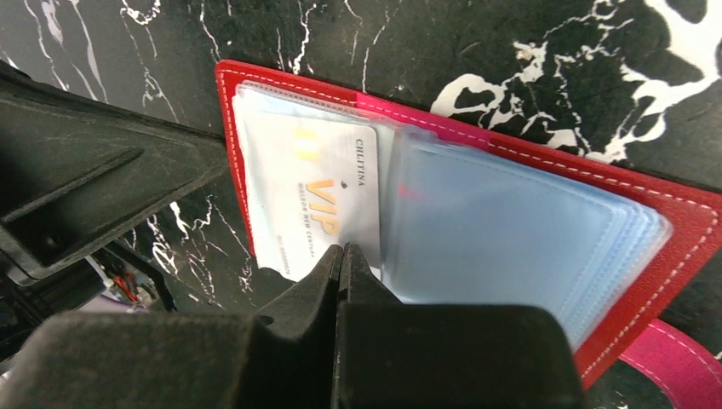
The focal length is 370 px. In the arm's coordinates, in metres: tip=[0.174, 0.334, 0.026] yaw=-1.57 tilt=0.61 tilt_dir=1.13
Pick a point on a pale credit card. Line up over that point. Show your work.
Pale credit card: at (314, 168)
Where the gripper would land: (346, 247)
Error right in the picture ≈ -0.013 m
Error up in the picture ≈ 0.034 m
Picture right, in the arm's axes = (cos(yaw), sin(yaw)) = (cos(-1.57), sin(-1.57)) = (0.001, -1.000)
Picture up, in the arm's axes = (-sin(yaw), cos(yaw)) = (1.000, 0.001)
Move = error right × picture right + error up × picture up = -0.013 × (0.001, -1.000) + 0.034 × (1.000, 0.001) = (0.034, 0.013) m
Target = tip + move = (0.174, 0.334) + (0.034, 0.013) = (0.208, 0.347) m
Distance to move = √(0.034² + 0.013²) = 0.036 m
Already lined up (within 0.02 m)? 0.036 ≥ 0.02, so no
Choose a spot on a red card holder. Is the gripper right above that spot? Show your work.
Red card holder: at (690, 206)
Where the gripper would land: (346, 247)
Error right in the picture ≈ 0.094 m
Error up in the picture ≈ 0.052 m
Picture right, in the arm's axes = (cos(yaw), sin(yaw)) = (cos(-1.57), sin(-1.57)) = (0.001, -1.000)
Picture up, in the arm's axes = (-sin(yaw), cos(yaw)) = (1.000, 0.001)
Move = error right × picture right + error up × picture up = 0.094 × (0.001, -1.000) + 0.052 × (1.000, 0.001) = (0.052, -0.094) m
Target = tip + move = (0.174, 0.334) + (0.052, -0.094) = (0.226, 0.240) m
Distance to move = √(0.052² + (-0.094)²) = 0.107 m
Lined up (within 0.02 m)? 0.107 ≥ 0.02, so no
